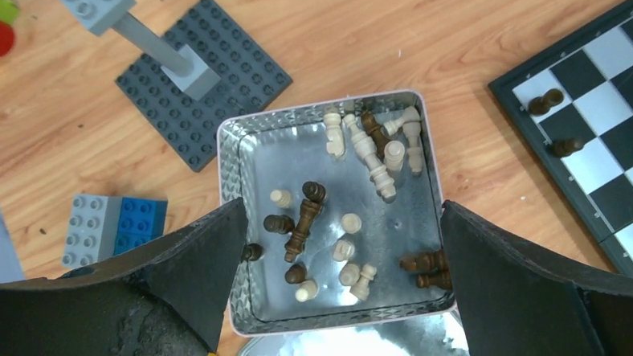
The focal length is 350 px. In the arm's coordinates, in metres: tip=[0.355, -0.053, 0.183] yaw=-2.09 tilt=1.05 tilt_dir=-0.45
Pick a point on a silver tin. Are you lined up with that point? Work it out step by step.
Silver tin: at (233, 179)
Going straight down, the gripper lands at: (365, 215)
Error right in the image: about -0.114 m
Error up in the image: about 0.029 m
Image right, in the arm's axes = (cos(yaw), sin(yaw)) = (cos(-2.09), sin(-2.09)) = (-0.496, -0.868)
Image up, in the arm's axes = (-sin(yaw), cos(yaw)) = (0.868, -0.496)
Move = error right * image right + error up * image up = -0.114 * (-0.496, -0.868) + 0.029 * (0.868, -0.496) = (0.082, 0.085) m
Goal = tip + move = (0.355, -0.053) + (0.082, 0.085) = (0.437, 0.032) m
Length of the move = sqrt(0.082^2 + 0.085^2) = 0.118 m
Lined up (within 0.02 m)? 0.118 >= 0.02, so no
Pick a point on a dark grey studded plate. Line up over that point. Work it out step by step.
Dark grey studded plate: at (210, 112)
Going straight down, the gripper lands at: (365, 215)
Error right in the image: about -0.146 m
Error up in the image: about 0.095 m
Image right, in the arm's axes = (cos(yaw), sin(yaw)) = (cos(-2.09), sin(-2.09)) = (-0.496, -0.868)
Image up, in the arm's axes = (-sin(yaw), cos(yaw)) = (0.868, -0.496)
Move = error right * image right + error up * image up = -0.146 * (-0.496, -0.868) + 0.095 * (0.868, -0.496) = (0.155, 0.080) m
Goal = tip + move = (0.355, -0.053) + (0.155, 0.080) = (0.510, 0.027) m
Length of the move = sqrt(0.155^2 + 0.080^2) = 0.174 m
Already lined up (within 0.02 m)? 0.174 >= 0.02, so no
